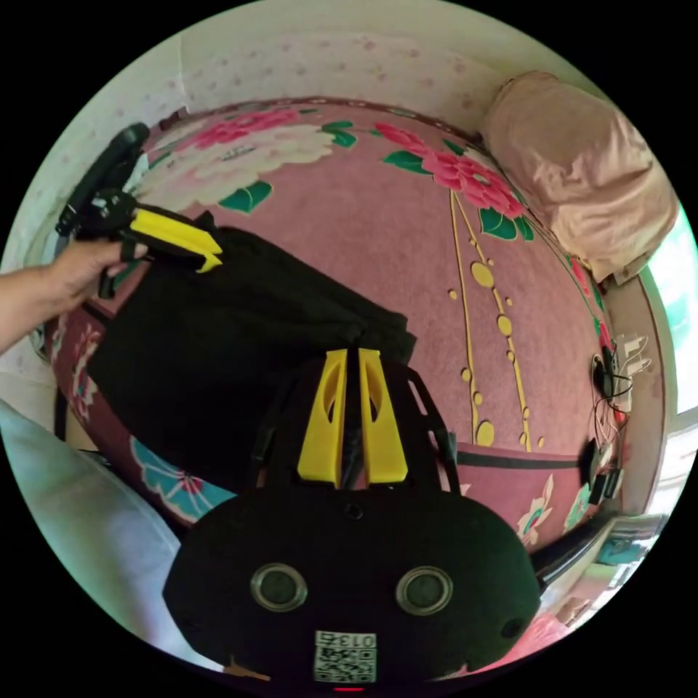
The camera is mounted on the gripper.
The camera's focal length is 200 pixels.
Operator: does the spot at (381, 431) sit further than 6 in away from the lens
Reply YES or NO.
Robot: NO
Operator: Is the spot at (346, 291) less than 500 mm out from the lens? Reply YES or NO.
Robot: YES
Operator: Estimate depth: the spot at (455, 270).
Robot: approximately 29.1 cm
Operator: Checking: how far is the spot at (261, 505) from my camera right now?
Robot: approximately 4.4 cm
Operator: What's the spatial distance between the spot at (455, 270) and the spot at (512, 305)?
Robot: approximately 12.6 cm
